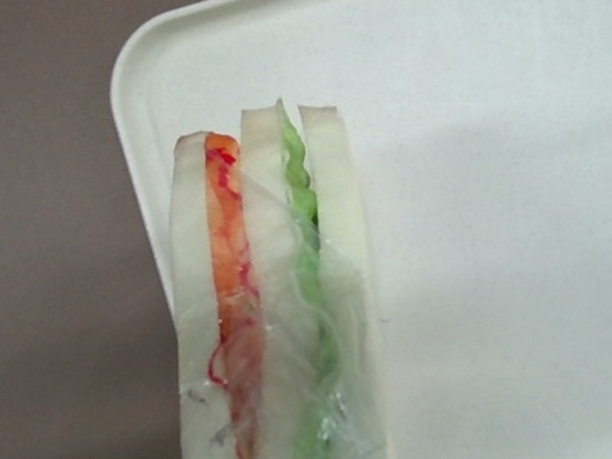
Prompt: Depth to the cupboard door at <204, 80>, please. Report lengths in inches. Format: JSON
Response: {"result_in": null}

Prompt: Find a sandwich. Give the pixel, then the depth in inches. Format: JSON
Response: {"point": [270, 361], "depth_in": 4.8}

